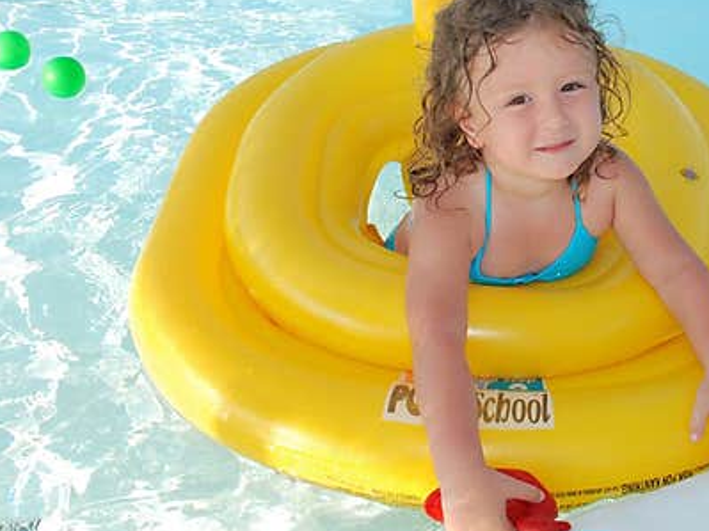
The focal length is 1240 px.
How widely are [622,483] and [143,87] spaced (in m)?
2.27

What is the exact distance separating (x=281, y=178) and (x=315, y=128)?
0.17 m

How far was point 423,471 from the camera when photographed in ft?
5.86

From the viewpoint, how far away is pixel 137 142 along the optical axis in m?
3.34

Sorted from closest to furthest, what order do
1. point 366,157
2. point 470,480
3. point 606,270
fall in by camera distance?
point 470,480
point 606,270
point 366,157

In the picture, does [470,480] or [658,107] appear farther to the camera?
[658,107]

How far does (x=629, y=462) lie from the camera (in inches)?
69.4

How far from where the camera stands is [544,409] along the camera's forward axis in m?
1.82

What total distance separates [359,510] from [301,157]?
2.11 feet

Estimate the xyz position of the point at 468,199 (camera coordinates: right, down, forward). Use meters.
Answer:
(0.17, -0.10, 1.89)

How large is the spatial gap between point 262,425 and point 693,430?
63 cm

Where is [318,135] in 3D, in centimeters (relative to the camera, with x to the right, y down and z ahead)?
(-7, -24, 233)

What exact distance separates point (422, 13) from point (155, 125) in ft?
4.09

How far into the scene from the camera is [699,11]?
3.99 m

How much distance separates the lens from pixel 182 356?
2032 millimetres

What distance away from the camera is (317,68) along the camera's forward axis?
2507mm

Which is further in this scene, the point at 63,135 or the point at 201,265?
the point at 63,135

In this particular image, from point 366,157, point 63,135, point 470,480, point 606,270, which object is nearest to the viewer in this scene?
point 470,480

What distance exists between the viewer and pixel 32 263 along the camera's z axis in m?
2.83

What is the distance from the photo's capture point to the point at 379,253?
206cm

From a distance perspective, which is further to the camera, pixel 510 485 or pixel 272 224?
pixel 272 224

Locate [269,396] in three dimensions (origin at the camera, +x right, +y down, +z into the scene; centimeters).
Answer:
(-12, 19, 191)

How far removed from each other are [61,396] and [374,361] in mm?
726
